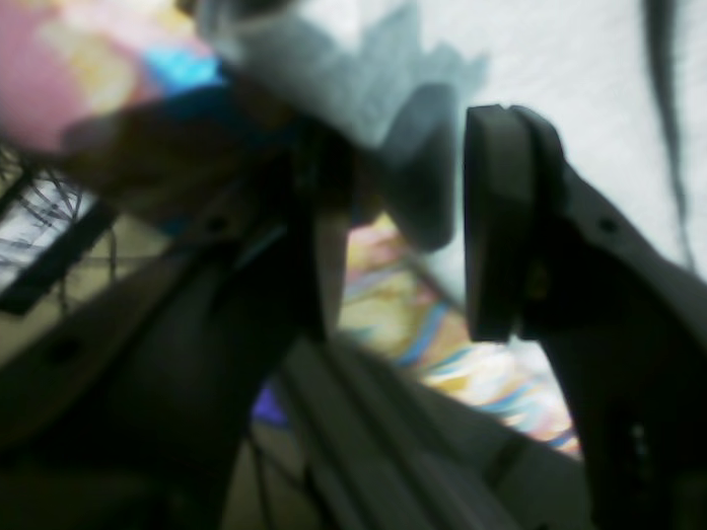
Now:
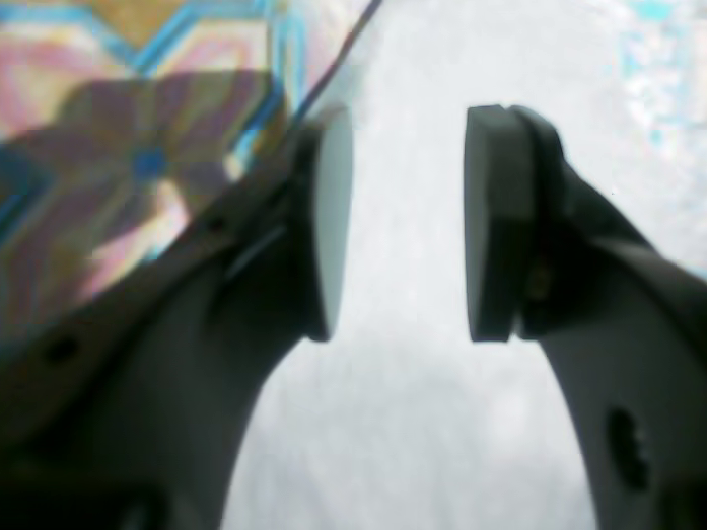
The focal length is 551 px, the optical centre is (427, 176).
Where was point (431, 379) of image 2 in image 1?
out of view
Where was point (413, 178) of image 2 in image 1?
out of view
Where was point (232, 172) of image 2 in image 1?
out of view
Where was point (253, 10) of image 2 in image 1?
out of view
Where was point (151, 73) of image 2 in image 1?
out of view
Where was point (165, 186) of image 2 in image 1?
out of view
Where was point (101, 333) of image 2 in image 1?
on the gripper
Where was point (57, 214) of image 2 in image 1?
out of view
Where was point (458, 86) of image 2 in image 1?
out of view
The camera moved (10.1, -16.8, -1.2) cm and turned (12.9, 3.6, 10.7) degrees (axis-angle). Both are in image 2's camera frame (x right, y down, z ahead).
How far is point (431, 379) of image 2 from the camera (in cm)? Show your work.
In image 1: out of view, so can't triangulate
Estimated depth: about 22.3 cm
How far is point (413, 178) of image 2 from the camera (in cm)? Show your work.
In image 1: out of view, so can't triangulate
Estimated depth: about 19.8 cm
